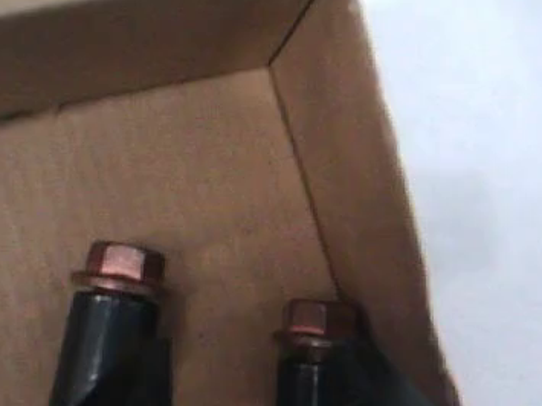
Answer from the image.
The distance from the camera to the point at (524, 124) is 20 cm.
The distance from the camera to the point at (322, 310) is 15 cm.
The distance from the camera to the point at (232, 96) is 18 cm.
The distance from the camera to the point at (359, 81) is 14 cm.
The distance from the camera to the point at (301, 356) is 15 cm.
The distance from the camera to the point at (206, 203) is 17 cm.
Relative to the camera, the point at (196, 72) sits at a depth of 17 cm.
